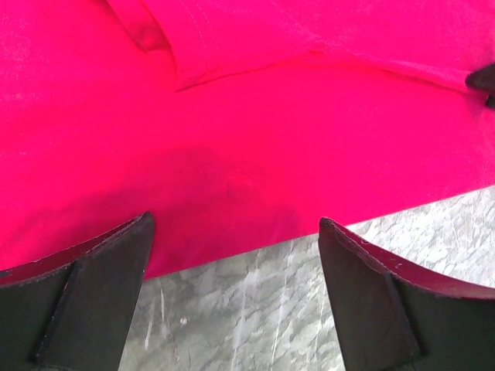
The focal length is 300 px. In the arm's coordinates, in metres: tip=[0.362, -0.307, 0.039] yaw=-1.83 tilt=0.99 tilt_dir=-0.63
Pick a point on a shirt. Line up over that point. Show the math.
Shirt: pixel (255, 131)
Spot straight below the gripper: (216, 219)
Offset right in the picture ≈ 0.024 m
Offset up in the picture ≈ 0.052 m
Picture right, in the arm's axes = (cos(yaw), sin(yaw)) = (cos(-1.83), sin(-1.83)) = (-0.256, -0.967)
Picture up, in the arm's axes = (-sin(yaw), cos(yaw)) = (0.967, -0.256)
Move = offset right × picture right + offset up × picture up = 0.024 × (-0.256, -0.967) + 0.052 × (0.967, -0.256) = (0.044, -0.037) m
Target = tip + move = (0.362, -0.307) + (0.044, -0.037) = (0.406, -0.344) m
Distance to move = √(0.044² + (-0.037)²) = 0.057 m
Lined up to begin with (within 0.02 m)? 0.057 ≥ 0.02, so no
